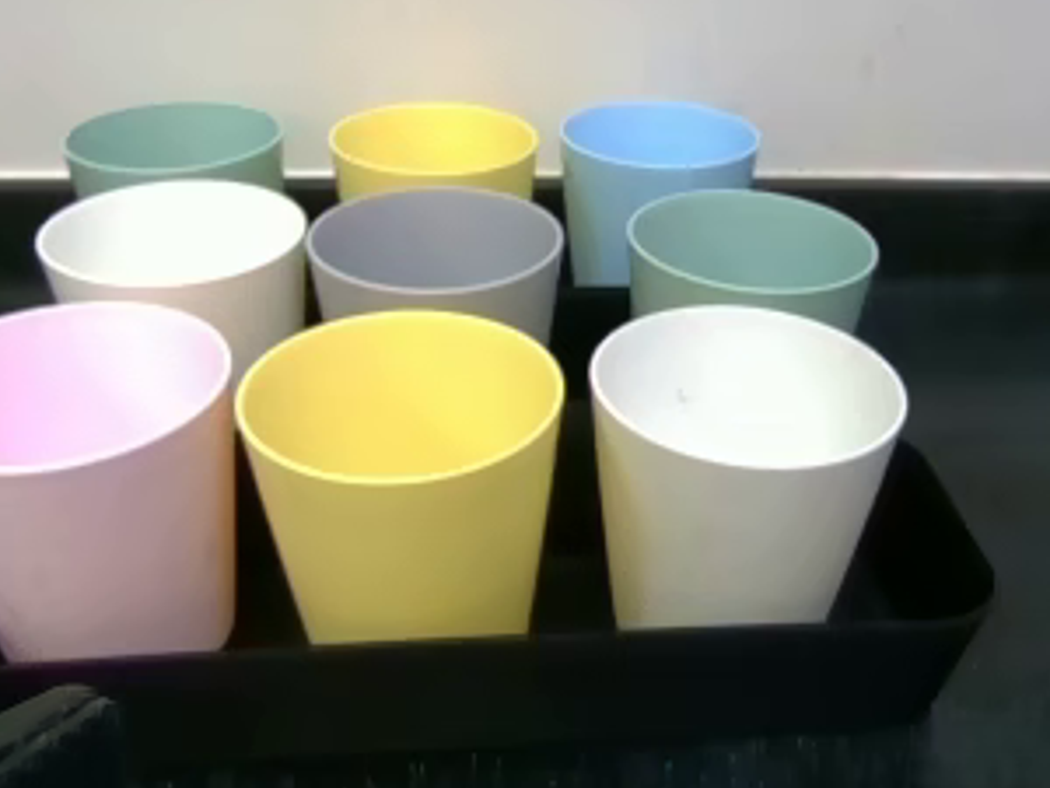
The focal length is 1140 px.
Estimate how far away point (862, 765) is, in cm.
28.6
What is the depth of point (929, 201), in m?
0.509
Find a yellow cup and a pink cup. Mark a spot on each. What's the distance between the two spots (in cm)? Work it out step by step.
Yellow cup: at (400, 401), depth ≈ 29.6 cm
Pink cup: at (50, 418), depth ≈ 28.5 cm
Difference across the image ≈ 8.6 cm
Depth difference = 29.6 - 28.5 = 1.1 cm
Total distance = √(difference across the image² + depth difference²) = √(8.6² + 1.1²) = 8.7 cm
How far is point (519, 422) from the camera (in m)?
0.287
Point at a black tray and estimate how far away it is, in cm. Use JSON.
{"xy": [579, 681], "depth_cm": 26.7}
